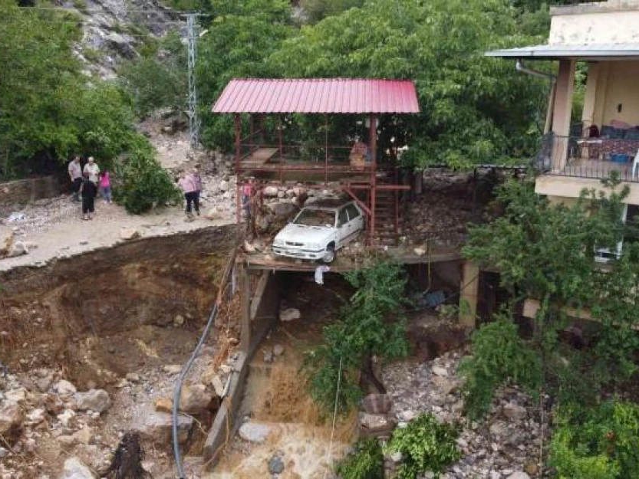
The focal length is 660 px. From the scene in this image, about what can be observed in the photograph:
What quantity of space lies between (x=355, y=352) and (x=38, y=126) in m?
13.7

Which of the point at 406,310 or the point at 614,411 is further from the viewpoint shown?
the point at 406,310

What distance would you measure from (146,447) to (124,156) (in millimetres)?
12240

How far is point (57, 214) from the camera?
851 inches

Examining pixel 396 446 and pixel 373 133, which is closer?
pixel 396 446

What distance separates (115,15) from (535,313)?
34605 millimetres

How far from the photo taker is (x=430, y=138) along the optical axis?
1832cm

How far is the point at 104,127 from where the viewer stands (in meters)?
24.1

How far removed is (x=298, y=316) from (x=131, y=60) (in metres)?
23.5

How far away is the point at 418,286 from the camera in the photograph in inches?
779

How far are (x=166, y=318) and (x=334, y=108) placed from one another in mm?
8391

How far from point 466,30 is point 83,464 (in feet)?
47.3

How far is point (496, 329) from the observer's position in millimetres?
13605

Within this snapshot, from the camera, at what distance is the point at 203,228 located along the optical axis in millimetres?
20629

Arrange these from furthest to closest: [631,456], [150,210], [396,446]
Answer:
[150,210] → [396,446] → [631,456]

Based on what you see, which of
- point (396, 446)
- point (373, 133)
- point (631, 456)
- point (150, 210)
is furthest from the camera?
point (150, 210)

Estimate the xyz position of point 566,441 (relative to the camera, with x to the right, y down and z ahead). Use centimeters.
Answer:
(454, 372, 1242)

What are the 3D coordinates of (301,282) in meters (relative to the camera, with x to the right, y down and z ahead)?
(-0.60, 1.39, 21.41)

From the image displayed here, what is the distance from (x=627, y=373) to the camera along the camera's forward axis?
12875 millimetres

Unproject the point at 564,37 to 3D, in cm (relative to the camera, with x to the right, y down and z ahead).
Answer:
(526, -433, 1447)

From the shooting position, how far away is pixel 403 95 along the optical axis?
1702cm

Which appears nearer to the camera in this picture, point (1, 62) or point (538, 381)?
point (538, 381)

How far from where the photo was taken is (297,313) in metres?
20.6
